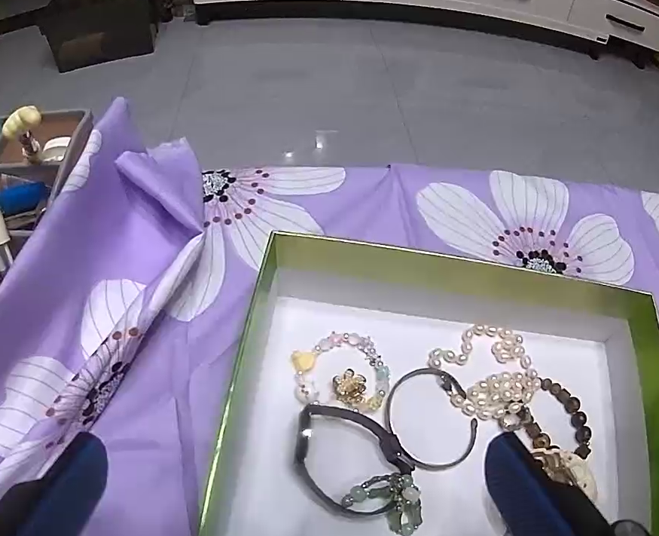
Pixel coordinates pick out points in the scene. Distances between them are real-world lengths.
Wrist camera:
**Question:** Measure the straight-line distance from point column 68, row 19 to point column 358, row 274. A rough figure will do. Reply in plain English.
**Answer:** Roughly 149 centimetres.

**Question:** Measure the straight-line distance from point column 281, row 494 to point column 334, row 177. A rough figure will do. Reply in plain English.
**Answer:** Roughly 27 centimetres.

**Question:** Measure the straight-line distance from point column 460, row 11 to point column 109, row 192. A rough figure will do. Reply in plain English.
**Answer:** Roughly 164 centimetres.

